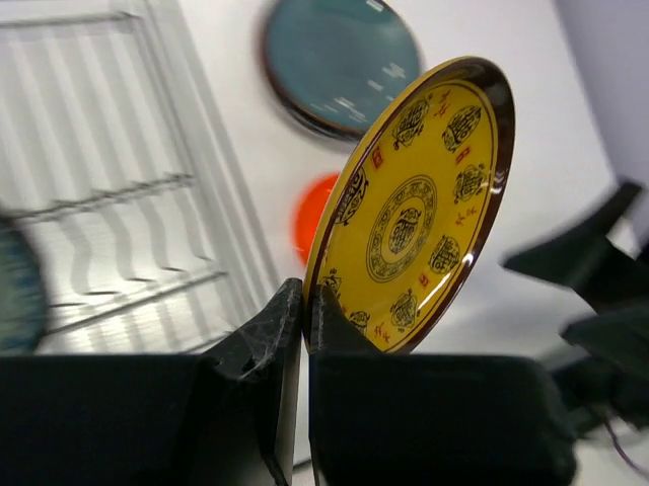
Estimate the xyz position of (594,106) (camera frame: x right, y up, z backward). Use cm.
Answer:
(52.1, 27.0, -75.9)

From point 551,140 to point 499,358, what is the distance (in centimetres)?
75.6

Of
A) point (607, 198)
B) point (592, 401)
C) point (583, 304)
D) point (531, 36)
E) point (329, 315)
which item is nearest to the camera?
point (329, 315)

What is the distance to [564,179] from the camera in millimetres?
660

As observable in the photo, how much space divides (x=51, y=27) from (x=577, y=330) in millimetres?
554

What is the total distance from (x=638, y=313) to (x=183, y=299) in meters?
0.38

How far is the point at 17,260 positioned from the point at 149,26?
0.965 ft

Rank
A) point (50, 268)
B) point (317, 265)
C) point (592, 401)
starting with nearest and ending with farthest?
point (317, 265)
point (50, 268)
point (592, 401)

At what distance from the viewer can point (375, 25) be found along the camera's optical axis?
52.7cm

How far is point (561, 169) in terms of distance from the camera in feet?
2.17

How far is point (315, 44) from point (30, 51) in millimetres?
308

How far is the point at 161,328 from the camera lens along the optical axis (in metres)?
0.40

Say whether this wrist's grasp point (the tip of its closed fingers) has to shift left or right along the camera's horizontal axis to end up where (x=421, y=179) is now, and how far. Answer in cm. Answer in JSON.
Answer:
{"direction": "right", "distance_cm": 5.2}

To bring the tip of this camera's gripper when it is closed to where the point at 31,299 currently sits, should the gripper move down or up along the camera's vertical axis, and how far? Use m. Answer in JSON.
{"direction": "down", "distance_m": 0.030}

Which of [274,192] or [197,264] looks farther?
[274,192]

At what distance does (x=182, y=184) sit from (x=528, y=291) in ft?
1.64

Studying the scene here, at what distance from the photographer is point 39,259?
1.222 feet

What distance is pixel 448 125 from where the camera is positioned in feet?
0.59

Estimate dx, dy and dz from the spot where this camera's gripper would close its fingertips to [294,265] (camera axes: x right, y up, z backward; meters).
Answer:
(-0.029, -0.005, -0.315)

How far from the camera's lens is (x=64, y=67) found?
0.41m

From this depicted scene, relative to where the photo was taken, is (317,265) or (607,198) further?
(607,198)

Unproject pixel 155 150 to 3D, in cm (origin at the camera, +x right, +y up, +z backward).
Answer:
(-18.4, 10.5, -43.1)

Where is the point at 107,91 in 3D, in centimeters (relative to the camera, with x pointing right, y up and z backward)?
(-23.3, 16.7, -42.4)

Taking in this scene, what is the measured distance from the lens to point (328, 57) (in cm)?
49.9

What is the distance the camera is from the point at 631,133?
71.3cm

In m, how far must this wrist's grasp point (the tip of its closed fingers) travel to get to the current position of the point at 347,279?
0.03

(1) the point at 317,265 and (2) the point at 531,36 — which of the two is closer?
(1) the point at 317,265
